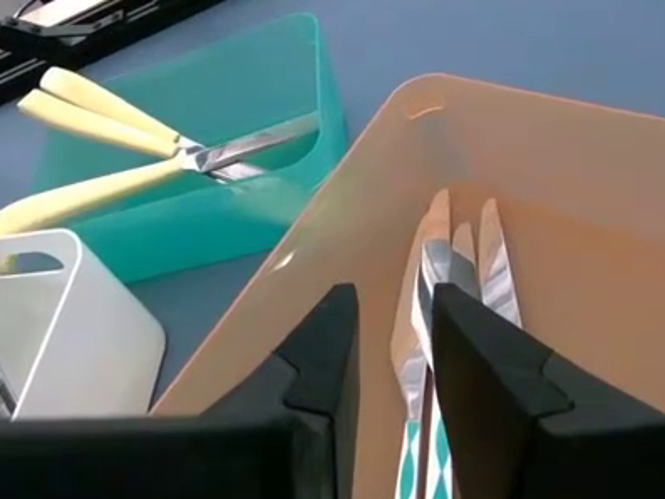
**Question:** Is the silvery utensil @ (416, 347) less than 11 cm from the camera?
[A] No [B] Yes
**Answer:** A

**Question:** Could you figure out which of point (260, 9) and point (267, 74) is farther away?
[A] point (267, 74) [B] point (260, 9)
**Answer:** B

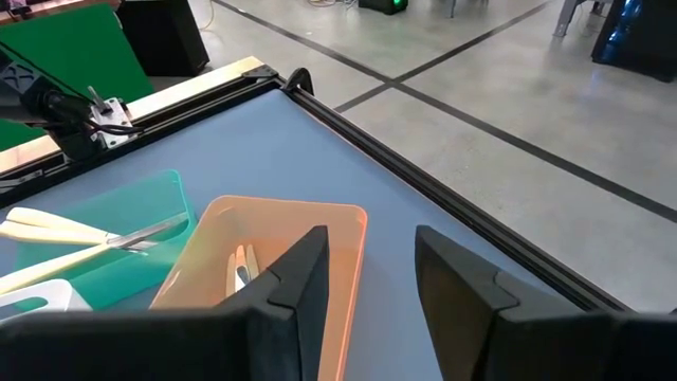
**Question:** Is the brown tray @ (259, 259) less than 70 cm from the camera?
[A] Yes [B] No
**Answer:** A

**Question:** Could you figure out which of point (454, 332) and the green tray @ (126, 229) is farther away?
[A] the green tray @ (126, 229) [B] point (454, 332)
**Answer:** A

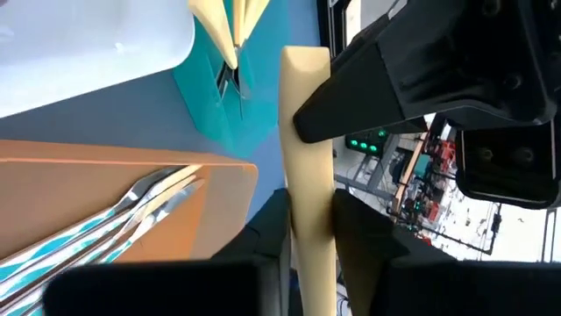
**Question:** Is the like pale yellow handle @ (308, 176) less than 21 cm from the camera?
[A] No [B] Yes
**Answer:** B

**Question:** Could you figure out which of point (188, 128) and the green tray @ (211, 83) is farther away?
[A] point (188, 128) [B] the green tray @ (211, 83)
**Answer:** A

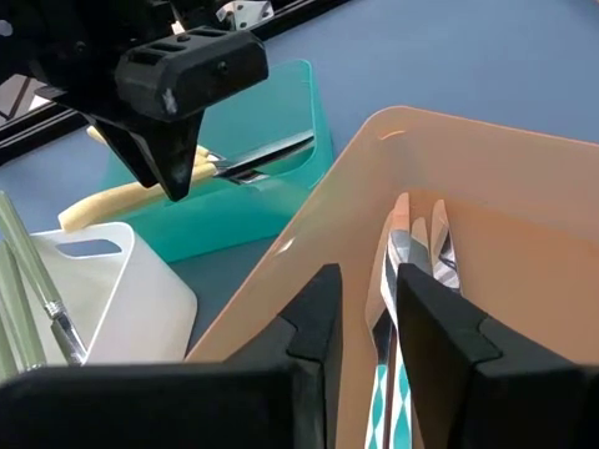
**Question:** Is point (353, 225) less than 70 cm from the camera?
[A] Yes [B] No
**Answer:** A

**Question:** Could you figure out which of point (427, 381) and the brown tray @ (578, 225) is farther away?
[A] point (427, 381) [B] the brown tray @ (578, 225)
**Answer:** B

